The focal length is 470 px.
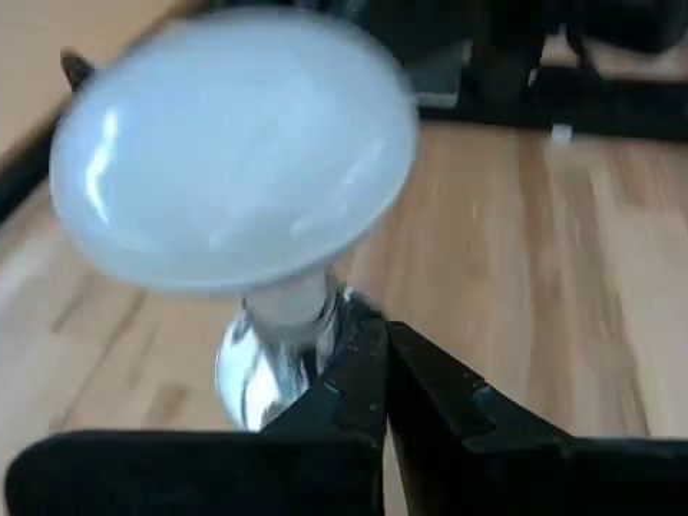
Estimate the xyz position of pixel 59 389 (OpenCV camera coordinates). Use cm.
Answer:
(-16.0, 7.4, 25.3)

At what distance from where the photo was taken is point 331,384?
0.071 meters

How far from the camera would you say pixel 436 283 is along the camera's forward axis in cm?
29.8

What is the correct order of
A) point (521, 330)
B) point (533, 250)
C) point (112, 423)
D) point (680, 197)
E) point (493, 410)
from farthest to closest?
point (680, 197) → point (533, 250) → point (521, 330) → point (112, 423) → point (493, 410)

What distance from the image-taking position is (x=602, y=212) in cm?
33.7

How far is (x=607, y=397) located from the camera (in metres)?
0.245

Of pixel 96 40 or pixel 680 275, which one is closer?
pixel 680 275

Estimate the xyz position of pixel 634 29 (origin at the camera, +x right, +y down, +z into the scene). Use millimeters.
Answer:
(89, -70, 145)

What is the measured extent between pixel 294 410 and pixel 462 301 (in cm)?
23.8

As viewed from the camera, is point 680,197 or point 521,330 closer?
point 521,330

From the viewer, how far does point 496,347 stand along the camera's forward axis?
26.6 cm

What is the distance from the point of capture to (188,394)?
250 mm

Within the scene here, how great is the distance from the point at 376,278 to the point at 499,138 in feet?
0.609

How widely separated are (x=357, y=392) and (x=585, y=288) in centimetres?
26.8

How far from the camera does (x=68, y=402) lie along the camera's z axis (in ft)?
0.813

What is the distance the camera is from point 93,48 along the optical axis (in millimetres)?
558

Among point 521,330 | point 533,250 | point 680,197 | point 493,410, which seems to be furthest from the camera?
point 680,197

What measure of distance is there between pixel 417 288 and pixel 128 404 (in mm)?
181

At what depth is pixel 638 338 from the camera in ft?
0.878

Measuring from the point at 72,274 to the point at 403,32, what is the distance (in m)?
0.267

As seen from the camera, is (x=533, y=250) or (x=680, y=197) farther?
(x=680, y=197)

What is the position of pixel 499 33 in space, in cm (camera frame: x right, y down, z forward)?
(11.9, -17.3, 36.2)

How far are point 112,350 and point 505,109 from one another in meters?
0.350
